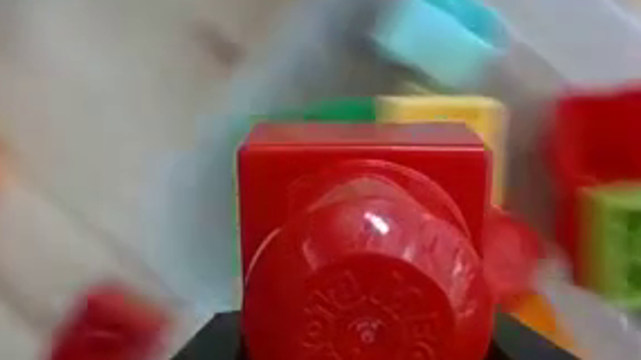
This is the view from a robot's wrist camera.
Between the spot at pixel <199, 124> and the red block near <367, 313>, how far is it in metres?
About 0.201 m.
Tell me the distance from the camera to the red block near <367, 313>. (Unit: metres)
About 0.078 m.
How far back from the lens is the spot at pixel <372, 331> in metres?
About 0.078 m.
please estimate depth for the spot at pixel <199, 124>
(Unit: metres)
About 0.269 m.
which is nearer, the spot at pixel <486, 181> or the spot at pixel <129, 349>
The spot at pixel <486, 181>.
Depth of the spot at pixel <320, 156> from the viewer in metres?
About 0.091 m.
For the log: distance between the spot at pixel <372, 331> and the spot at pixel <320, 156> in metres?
About 0.024 m.
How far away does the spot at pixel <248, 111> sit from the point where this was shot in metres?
About 0.270 m.
